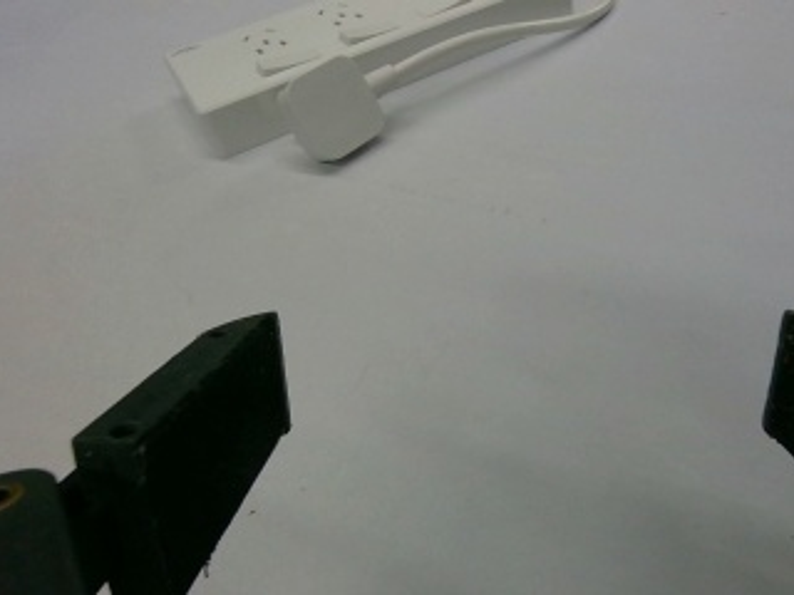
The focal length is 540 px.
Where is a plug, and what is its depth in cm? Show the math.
Location: (328, 100)
Edge pixels: (293, 133), (370, 87)
Apparent span = sqrt((370 - 293)^2 + (133 - 87)^2) = 90 px
True span ≈ 3.9 cm
Distance from the camera = focal length * true span / apparent span = 540 * 3.9 / 90 = 23.4 cm
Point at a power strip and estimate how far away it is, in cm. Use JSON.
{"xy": [234, 68], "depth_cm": 26.5}
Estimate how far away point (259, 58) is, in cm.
26.9
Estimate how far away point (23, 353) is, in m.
0.182
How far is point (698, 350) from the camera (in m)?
0.152
